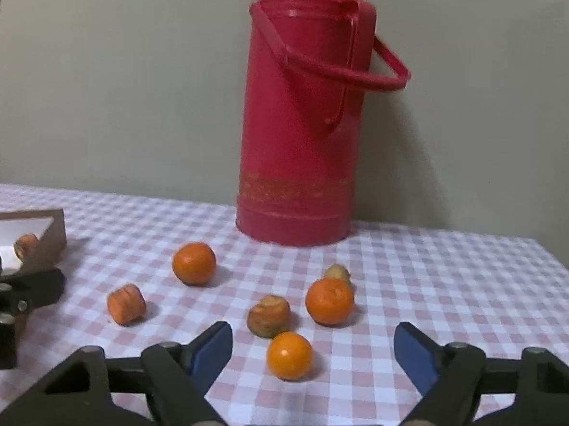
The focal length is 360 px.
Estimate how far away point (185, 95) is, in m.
0.508
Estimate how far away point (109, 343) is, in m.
0.225
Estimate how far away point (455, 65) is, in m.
0.459
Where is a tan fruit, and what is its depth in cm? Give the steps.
Pixel: (268, 319)
Endpoints: (248, 316), (290, 316)
Apparent size = 290 - 248 = 42 px
True size ≈ 3.1 cm
Depth = focal length × true size / apparent size = 360 × 3.1 / 42 = 26.6 cm
